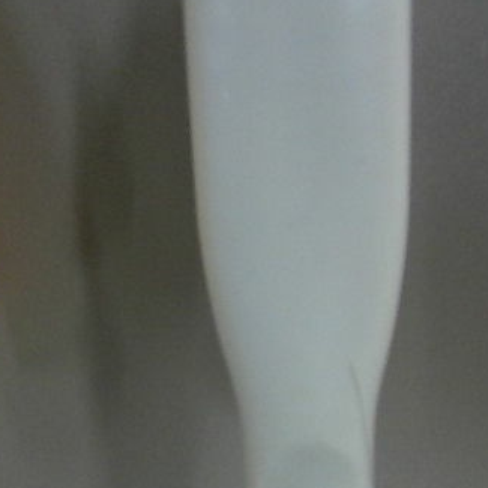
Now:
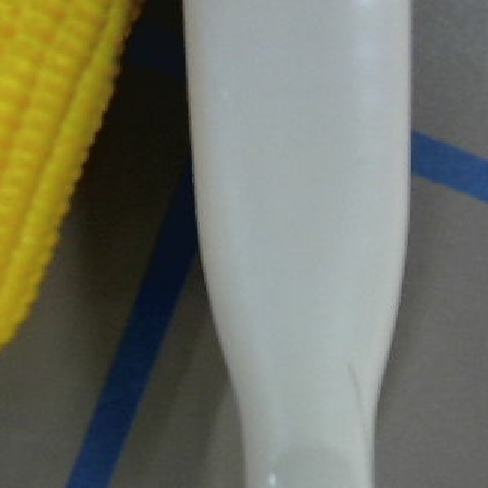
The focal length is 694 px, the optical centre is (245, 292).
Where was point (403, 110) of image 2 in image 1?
moved
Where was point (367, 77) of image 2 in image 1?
moved
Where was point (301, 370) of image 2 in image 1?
moved
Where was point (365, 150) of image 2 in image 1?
moved
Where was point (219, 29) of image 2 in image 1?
moved
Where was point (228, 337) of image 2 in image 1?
moved
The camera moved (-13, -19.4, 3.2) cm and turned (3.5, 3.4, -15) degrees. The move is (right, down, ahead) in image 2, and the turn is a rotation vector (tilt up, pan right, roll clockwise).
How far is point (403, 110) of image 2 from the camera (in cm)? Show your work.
In image 1: it moved, so can't triangulate
Depth by eye ≈ 11.1 cm
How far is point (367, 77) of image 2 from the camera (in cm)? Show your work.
In image 1: it moved, so can't triangulate
Depth by eye ≈ 10.7 cm
